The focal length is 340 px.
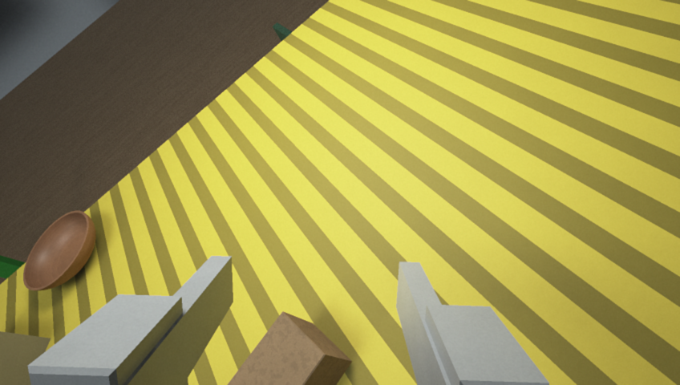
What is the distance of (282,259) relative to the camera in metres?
0.342

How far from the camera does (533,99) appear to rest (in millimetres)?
320

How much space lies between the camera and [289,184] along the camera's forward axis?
38.7 cm

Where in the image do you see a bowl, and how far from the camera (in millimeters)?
(60, 252), 486 millimeters

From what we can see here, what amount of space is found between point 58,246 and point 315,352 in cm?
46.1

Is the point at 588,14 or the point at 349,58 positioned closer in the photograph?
the point at 588,14

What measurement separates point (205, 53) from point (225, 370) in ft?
8.119

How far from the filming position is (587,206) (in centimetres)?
25.9

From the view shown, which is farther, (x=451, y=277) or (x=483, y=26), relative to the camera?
(x=483, y=26)

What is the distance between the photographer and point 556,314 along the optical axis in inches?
9.20

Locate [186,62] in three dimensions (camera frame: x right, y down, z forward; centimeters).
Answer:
(-107.4, -91.1, 241.0)

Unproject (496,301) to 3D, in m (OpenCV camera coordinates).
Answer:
(0.114, 0.079, 0.252)

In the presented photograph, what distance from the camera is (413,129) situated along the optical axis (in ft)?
1.172

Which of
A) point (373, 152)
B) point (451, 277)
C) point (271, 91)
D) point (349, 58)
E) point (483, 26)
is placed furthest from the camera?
point (271, 91)

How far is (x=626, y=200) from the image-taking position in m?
0.251

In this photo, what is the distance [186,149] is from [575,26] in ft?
1.617

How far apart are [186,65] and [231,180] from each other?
91.82 inches

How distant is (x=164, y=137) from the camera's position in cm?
203.9
